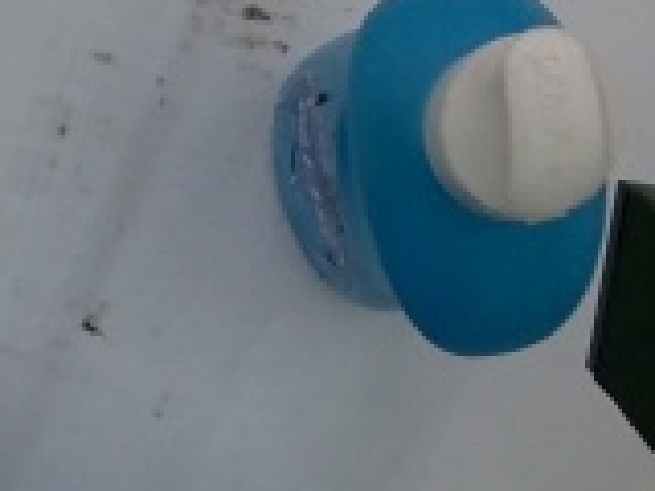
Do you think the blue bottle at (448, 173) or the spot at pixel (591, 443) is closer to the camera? The blue bottle at (448, 173) is in front.
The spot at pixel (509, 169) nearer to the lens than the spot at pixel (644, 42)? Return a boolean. true
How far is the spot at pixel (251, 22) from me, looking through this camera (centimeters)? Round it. Its depth is about 34cm.
